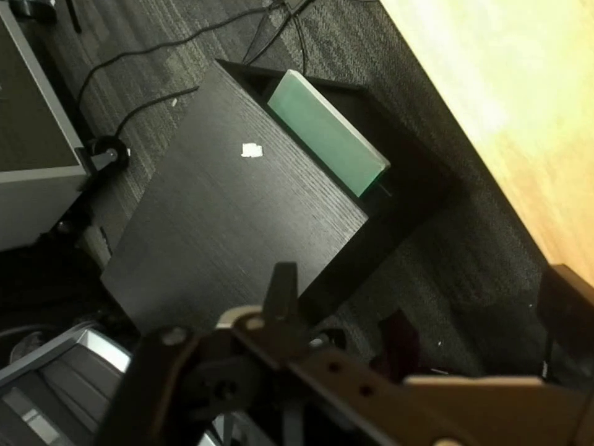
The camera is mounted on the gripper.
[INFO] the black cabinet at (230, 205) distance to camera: 68 cm
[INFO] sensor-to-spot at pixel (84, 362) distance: 97 cm
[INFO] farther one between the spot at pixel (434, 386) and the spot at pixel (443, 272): the spot at pixel (443, 272)
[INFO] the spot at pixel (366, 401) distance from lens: 8 cm
